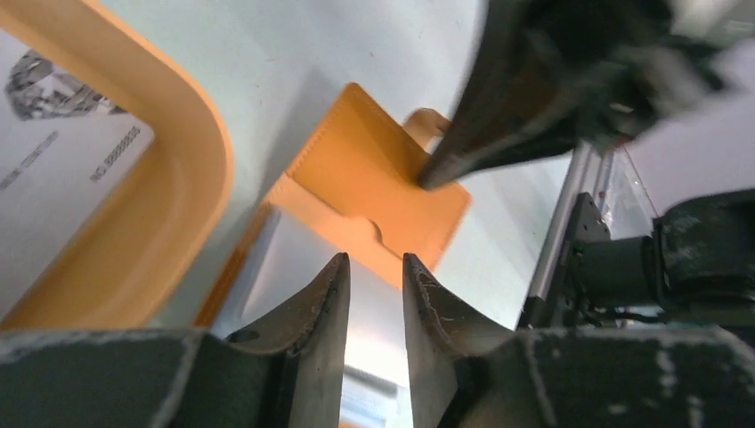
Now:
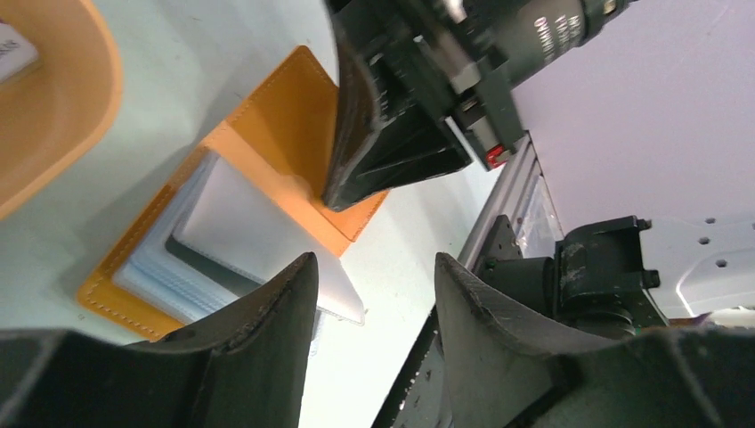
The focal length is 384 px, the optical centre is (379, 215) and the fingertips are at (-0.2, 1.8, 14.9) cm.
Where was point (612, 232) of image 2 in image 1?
[736, 204]
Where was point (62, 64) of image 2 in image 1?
[175, 139]
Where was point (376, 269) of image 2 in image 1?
[466, 272]
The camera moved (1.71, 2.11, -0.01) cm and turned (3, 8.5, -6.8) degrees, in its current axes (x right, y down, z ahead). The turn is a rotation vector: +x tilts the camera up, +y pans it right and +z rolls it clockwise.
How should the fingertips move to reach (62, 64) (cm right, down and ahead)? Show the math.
Same point in image 1: (175, 139)
Lens distortion: small
With the camera's turn undone = (175, 139) rotated by (-3, -8.5, 6.8) degrees = (109, 124)
Disparity in y = 124 - 64 = 60 px
Pixels from centre = 124 - 215 = -91 px
Depth = (focal length · move down - pixels from centre · move ahead) / disparity = (384 · 2.11 - (-91) · (-0.01)) / 60 = (810.24 - 0.91) / 60 = 809.33 / 60 = 13.5 cm
Right of the camera ≈ -11.3 cm
Down from the camera ≈ -5.4 cm
Offset = (right, down, depth) - fingertips = (-11.3, -5.4, 13.5) - (-0.2, 1.8, 14.9) = (-11.1, -7.2, -1.4) cm
Would closing now pinch that exact spot? no
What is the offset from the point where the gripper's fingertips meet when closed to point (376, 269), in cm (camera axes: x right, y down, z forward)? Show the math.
Same point in image 1: (466, 272)
Lens distortion: small
With the camera's turn undone = (466, 272) rotated by (-3, -8.5, 6.8) degrees = (400, 298)
Disparity in y = 298 - 269 = 29 px
Pixels from centre = 298 - 215 = 83 px
Depth = (focal length · move down - pixels from centre · move ahead) / disparity = (384 · 2.11 - 83 · (-0.01)) / 29 = (810.24 - (-0.83)) / 29 = 811.07 / 29 = 28.0 cm
Right of the camera = (x - centre x) · depth / focal length = (376 - 379) · 28.0 / 384 = -0.2 cm
Down from the camera = (y - centre y) · depth / focal length = (269 - 215) · 28.0 / 384 = 3.9 cm
Offset = (right, down, depth) - fingertips = (-0.2, 3.9, 28.0) - (-0.2, 1.8, 14.9) = (0.0, 2.1, 13.1) cm
Would closing now pinch that exact spot? no
